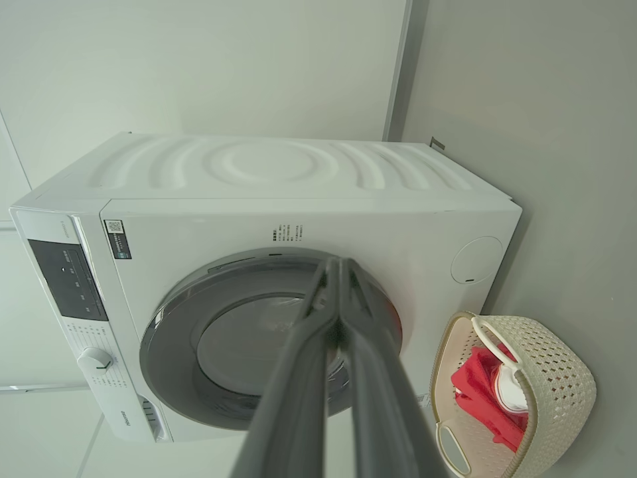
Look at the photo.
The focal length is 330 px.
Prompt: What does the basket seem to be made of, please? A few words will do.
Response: Cream-coloured plastic

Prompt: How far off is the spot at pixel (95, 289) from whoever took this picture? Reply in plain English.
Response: The spot at pixel (95, 289) sits about 437 mm away.

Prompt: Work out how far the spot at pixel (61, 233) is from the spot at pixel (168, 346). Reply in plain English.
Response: Roughly 202 mm.

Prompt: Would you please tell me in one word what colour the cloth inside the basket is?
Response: Red

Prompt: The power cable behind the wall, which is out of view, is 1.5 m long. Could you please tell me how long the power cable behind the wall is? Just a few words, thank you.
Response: 1.5 m

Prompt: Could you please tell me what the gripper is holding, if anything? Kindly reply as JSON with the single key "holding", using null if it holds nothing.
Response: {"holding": null}

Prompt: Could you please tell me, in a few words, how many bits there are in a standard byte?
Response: Eight bits

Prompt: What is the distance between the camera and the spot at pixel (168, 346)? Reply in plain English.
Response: Roughly 469 mm from the viewpoint.

